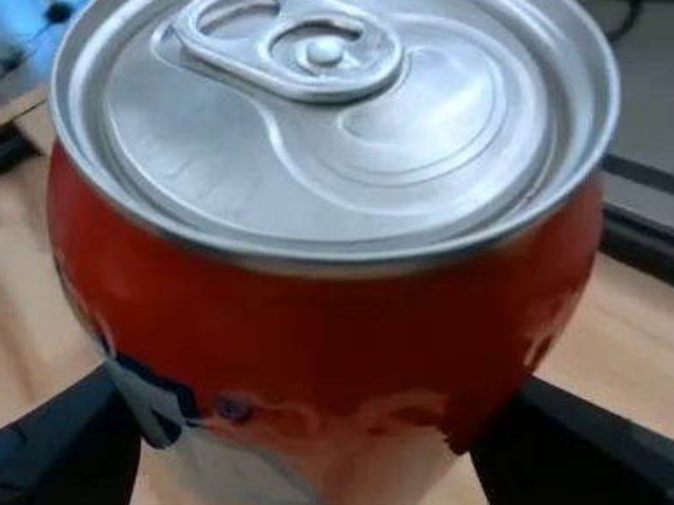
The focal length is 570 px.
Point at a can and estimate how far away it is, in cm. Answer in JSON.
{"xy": [336, 118], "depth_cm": 5.6}
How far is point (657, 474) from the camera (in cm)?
6.1
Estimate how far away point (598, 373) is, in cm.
28.3
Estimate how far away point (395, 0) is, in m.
0.06
